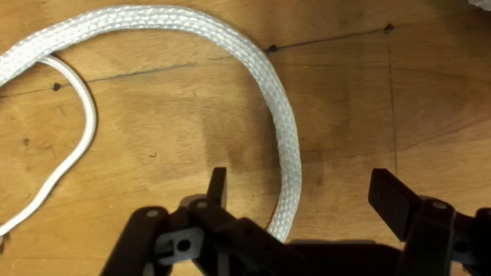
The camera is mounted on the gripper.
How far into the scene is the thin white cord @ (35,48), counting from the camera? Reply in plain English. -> The estimated depth of the thin white cord @ (35,48) from the camera is 175 mm.
